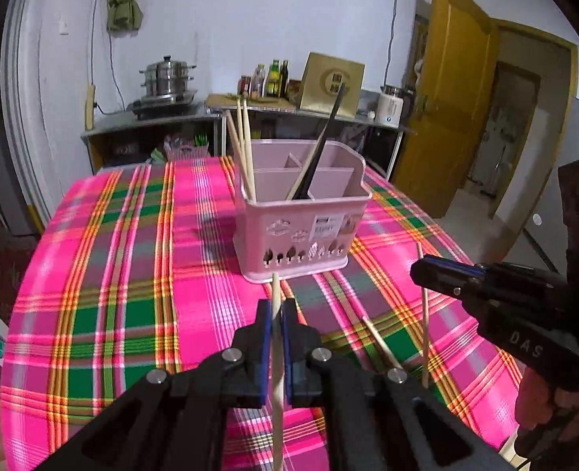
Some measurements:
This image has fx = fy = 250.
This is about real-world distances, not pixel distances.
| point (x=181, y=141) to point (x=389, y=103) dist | 1.131 metres. |
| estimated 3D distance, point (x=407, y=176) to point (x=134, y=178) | 1.628 metres. |
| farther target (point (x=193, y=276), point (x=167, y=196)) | Point (x=167, y=196). |
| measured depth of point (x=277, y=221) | 0.245 metres. |
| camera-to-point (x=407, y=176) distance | 1.547 metres. |
